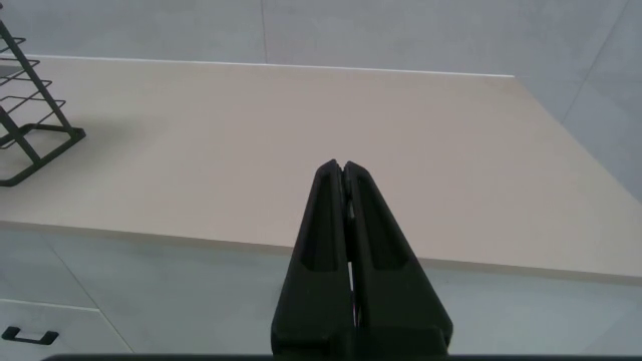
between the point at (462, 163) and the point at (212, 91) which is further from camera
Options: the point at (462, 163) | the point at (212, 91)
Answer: the point at (212, 91)
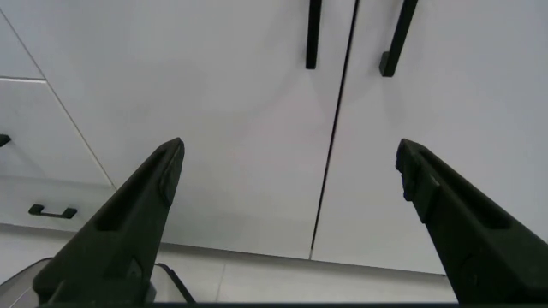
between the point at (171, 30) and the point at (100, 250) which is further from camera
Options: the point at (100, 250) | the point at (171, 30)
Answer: the point at (171, 30)
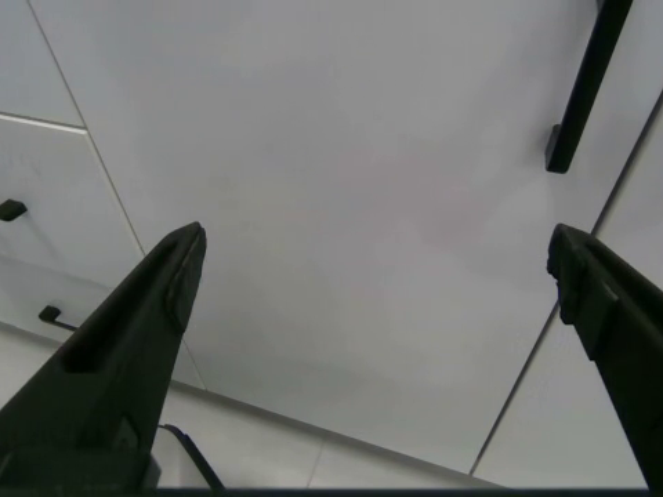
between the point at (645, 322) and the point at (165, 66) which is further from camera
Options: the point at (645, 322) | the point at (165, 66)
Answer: the point at (165, 66)
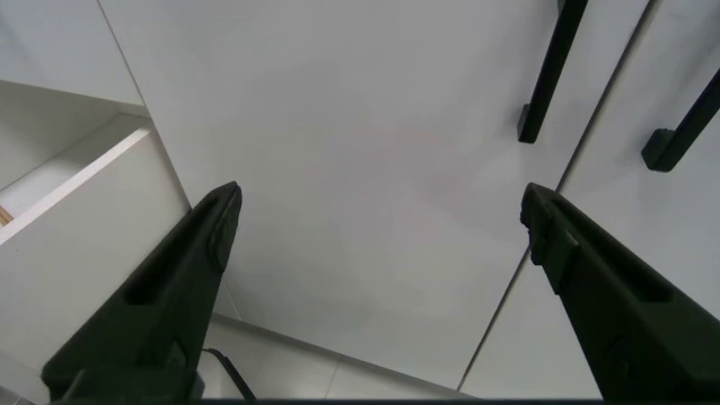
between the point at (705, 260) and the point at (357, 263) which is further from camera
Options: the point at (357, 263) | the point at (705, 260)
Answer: the point at (357, 263)
